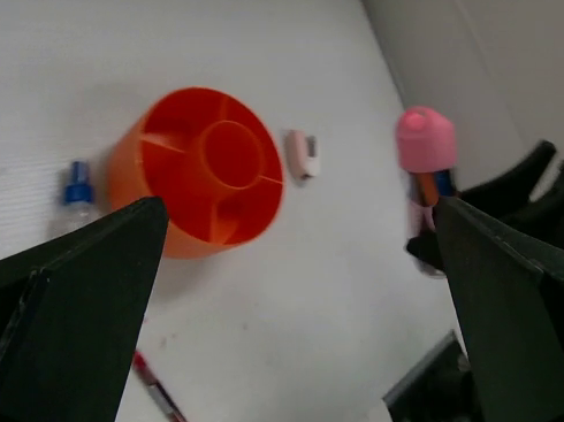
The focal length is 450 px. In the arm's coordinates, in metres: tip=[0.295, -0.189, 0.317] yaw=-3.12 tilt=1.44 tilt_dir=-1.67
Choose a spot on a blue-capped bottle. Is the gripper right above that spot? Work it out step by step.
Blue-capped bottle: pixel (79, 212)
Where the gripper would land: (48, 319)
Error right in the picture ≈ 0.001 m
Error up in the picture ≈ 0.089 m
Picture right, in the arm's axes = (cos(yaw), sin(yaw)) = (cos(-3.12), sin(-3.12)) = (-1.000, -0.022)
Picture up, in the arm's axes = (-sin(yaw), cos(yaw)) = (0.022, -1.000)
Move = error right × picture right + error up × picture up = 0.001 × (-1.000, -0.022) + 0.089 × (0.022, -1.000) = (0.001, -0.089) m
Goal = tip + move = (0.295, -0.189) + (0.001, -0.089) = (0.296, -0.278) m
Distance to move = √(0.001² + (-0.089)²) = 0.089 m
Lined up (within 0.02 m)? 0.089 ≥ 0.02, so no
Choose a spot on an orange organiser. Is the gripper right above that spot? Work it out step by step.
Orange organiser: pixel (200, 152)
Where the gripper would land: (48, 319)
Error right in the picture ≈ 0.052 m
Error up in the picture ≈ 0.119 m
Picture right, in the arm's axes = (cos(yaw), sin(yaw)) = (cos(-3.12), sin(-3.12)) = (-1.000, -0.022)
Picture up, in the arm's axes = (-sin(yaw), cos(yaw)) = (0.022, -1.000)
Move = error right × picture right + error up × picture up = 0.052 × (-1.000, -0.022) + 0.119 × (0.022, -1.000) = (-0.049, -0.120) m
Goal = tip + move = (0.295, -0.189) + (-0.049, -0.120) = (0.246, -0.309) m
Distance to move = √((-0.049)² + (-0.120)²) = 0.130 m
Lined up (within 0.02 m)? 0.130 ≥ 0.02, so no
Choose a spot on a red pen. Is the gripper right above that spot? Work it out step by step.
Red pen: pixel (159, 396)
Where the gripper would land: (48, 319)
Error right in the picture ≈ 0.101 m
Error up in the picture ≈ -0.052 m
Picture right, in the arm's axes = (cos(yaw), sin(yaw)) = (cos(-3.12), sin(-3.12)) = (-1.000, -0.022)
Picture up, in the arm's axes = (-sin(yaw), cos(yaw)) = (0.022, -1.000)
Move = error right × picture right + error up × picture up = 0.101 × (-1.000, -0.022) + (-0.052) × (0.022, -1.000) = (-0.102, 0.050) m
Goal = tip + move = (0.295, -0.189) + (-0.102, 0.050) = (0.193, -0.139) m
Distance to move = √((-0.102)² + 0.050²) = 0.114 m
Lined up (within 0.02 m)? 0.114 ≥ 0.02, so no
